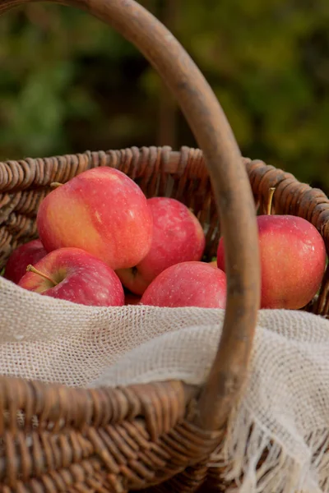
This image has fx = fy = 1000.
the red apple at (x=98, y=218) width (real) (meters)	0.076
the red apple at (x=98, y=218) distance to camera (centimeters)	65.9
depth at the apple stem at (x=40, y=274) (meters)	0.628
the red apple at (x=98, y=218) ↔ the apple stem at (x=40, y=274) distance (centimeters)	5.9
